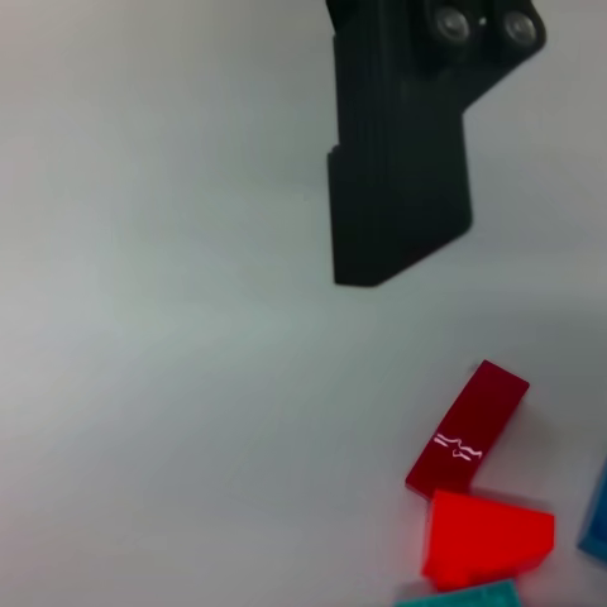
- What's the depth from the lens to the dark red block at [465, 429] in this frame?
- Roughly 222 mm.
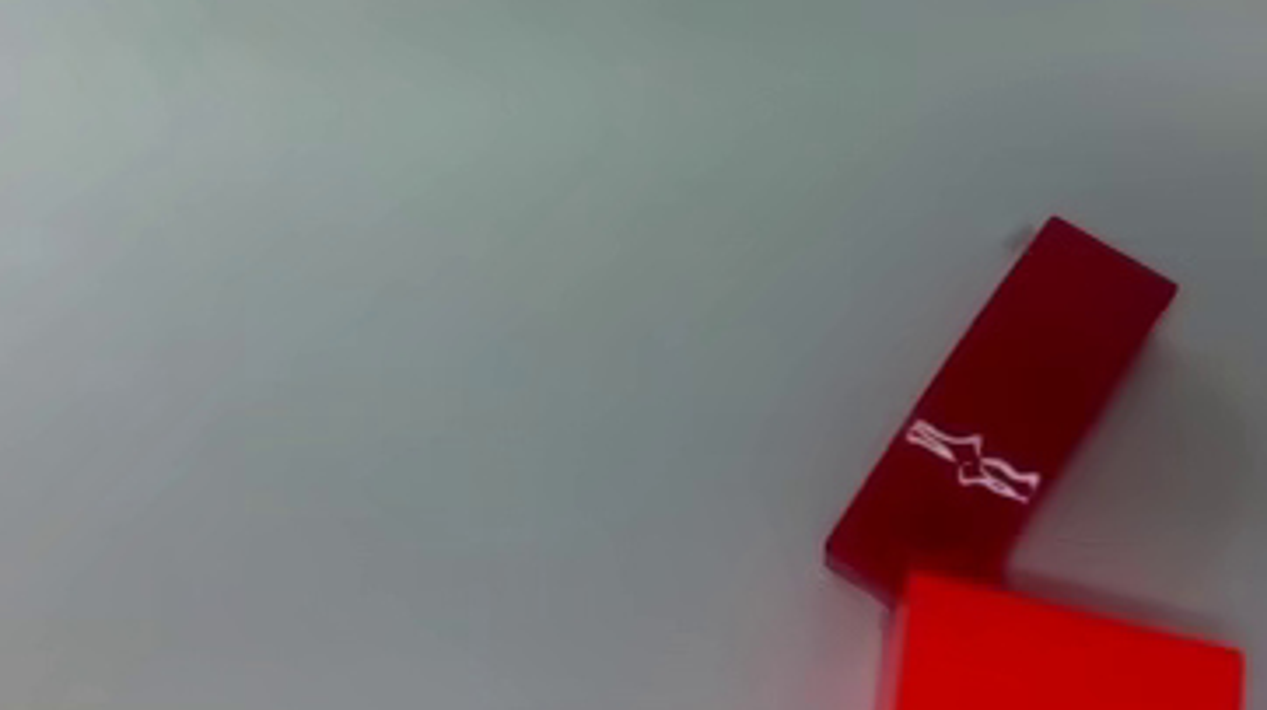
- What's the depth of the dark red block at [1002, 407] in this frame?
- Roughly 219 mm.
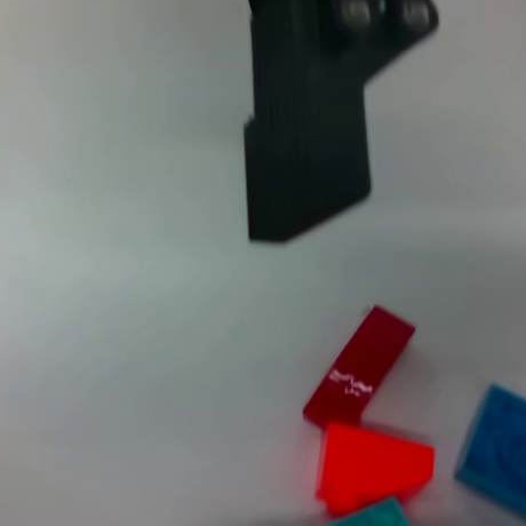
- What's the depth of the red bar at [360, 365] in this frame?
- Roughly 224 mm.
